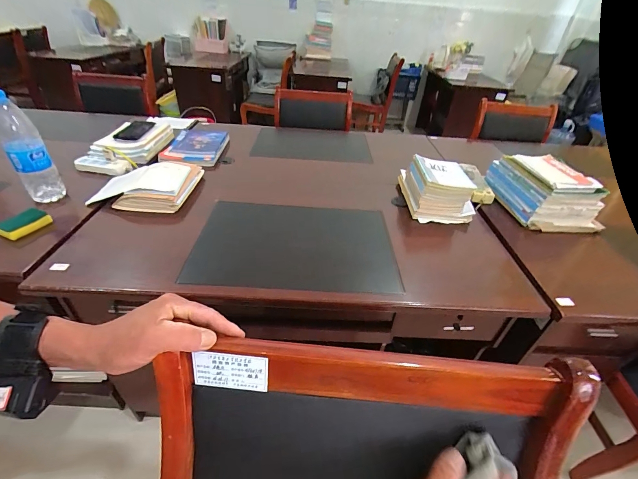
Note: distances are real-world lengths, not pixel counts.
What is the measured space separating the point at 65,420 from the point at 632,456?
1914mm

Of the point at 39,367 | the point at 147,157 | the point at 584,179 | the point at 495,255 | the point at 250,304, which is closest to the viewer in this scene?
the point at 39,367

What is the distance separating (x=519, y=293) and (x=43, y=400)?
0.87 meters

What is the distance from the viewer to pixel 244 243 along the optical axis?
36.00 inches

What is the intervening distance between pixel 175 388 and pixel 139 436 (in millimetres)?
1119

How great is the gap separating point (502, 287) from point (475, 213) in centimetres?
30.2

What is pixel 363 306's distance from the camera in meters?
0.73

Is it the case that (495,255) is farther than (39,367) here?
Yes

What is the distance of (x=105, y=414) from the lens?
1219mm

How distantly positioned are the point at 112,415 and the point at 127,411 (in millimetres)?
53

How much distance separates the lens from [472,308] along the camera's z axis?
0.73m

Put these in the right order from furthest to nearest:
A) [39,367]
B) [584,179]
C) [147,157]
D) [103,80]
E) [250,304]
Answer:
1. [103,80]
2. [147,157]
3. [584,179]
4. [250,304]
5. [39,367]

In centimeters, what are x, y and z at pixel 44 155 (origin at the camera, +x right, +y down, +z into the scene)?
(-82.2, -25.1, 93.5)

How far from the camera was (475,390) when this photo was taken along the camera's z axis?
0.33 metres

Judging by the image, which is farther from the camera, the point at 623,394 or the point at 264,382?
the point at 623,394

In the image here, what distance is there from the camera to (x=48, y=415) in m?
1.18

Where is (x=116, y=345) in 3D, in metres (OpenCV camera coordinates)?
(-0.186, 0.098, 0.287)

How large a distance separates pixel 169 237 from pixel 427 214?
2.668 feet

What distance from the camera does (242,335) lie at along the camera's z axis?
34.6cm

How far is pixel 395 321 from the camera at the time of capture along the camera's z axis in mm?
771

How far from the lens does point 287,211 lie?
3.213 feet

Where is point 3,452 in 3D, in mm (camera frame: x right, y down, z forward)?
(-1099, 743, 1089)
